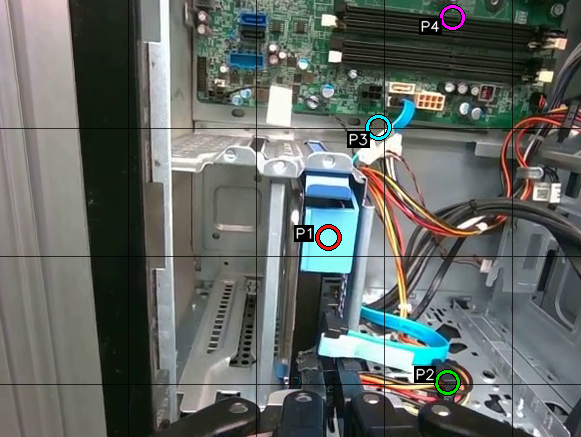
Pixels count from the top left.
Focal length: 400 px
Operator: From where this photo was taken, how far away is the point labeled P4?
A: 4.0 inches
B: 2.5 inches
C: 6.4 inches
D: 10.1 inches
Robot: D
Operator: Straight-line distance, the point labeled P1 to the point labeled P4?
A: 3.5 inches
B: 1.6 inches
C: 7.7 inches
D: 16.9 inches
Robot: C
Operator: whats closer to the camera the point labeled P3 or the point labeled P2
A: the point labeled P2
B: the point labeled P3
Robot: A
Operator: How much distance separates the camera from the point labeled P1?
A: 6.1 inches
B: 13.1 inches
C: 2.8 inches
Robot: A
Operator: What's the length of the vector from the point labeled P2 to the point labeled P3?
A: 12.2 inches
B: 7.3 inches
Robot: B
